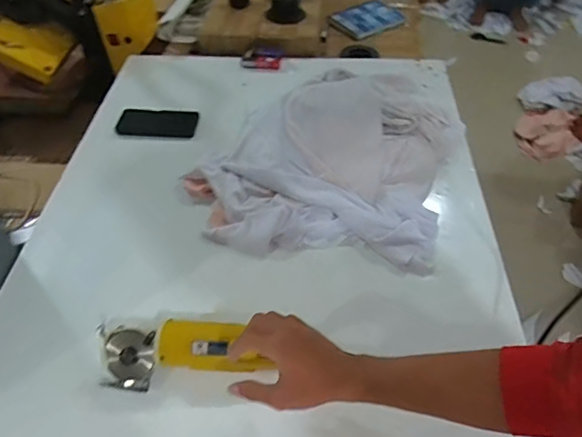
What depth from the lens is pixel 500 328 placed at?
68.4cm

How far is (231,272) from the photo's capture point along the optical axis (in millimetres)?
792

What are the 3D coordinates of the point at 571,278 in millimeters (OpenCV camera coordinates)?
(984, 211, 1645)

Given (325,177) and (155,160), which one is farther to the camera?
(155,160)

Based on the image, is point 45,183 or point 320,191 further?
point 45,183

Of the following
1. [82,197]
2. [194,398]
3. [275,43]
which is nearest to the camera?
[194,398]

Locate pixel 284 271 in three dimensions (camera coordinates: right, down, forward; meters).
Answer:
(-0.010, 0.084, 0.762)

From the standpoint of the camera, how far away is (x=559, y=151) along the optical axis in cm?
204.1

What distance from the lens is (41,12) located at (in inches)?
50.96

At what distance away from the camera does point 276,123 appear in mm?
922

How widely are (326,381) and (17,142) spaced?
1210mm

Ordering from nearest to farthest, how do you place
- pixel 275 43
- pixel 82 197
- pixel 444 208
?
pixel 444 208 < pixel 82 197 < pixel 275 43

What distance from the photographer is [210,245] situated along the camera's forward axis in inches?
32.63

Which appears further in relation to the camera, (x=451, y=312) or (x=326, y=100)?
(x=326, y=100)

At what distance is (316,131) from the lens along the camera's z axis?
885 mm

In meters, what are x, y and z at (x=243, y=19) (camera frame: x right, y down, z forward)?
(-0.133, -0.562, 1.382)

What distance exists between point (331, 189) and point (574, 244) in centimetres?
138.5

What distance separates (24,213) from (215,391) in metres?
0.620

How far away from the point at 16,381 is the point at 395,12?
143.9 cm

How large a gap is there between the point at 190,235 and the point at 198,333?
0.236 m

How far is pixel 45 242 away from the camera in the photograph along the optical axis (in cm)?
85.4

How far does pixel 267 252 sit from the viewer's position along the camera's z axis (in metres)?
0.795

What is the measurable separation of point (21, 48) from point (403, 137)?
3.082 feet
